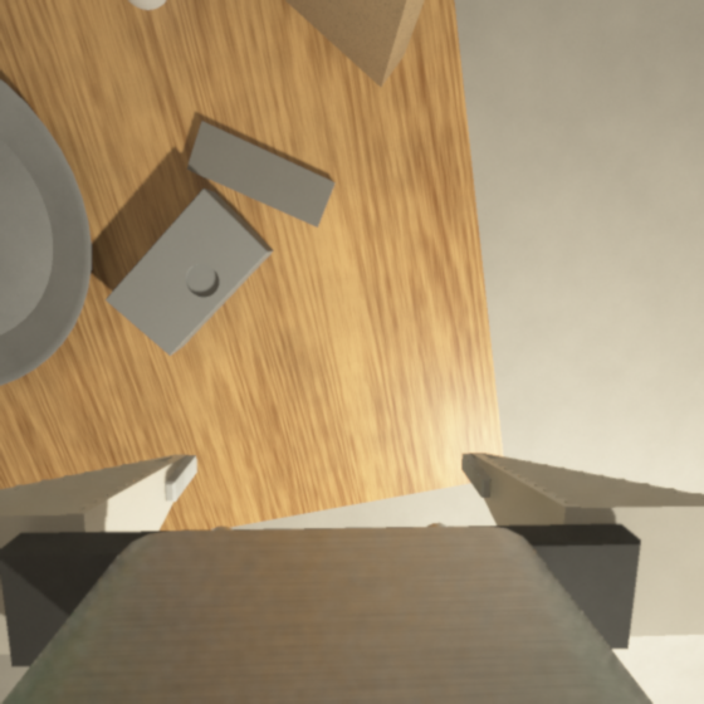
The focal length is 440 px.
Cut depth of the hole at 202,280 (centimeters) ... 0.3 centimeters
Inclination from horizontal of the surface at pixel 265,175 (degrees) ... 0 deg
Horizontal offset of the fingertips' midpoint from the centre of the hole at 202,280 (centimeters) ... 8.8 centimeters
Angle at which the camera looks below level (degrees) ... 75 deg
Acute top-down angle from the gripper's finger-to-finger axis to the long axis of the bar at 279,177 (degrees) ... 23 deg
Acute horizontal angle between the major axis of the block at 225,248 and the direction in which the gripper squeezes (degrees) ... 45 deg
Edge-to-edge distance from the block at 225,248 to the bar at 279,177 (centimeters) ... 0.6 centimeters
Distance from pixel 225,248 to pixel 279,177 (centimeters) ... 5.5 centimeters
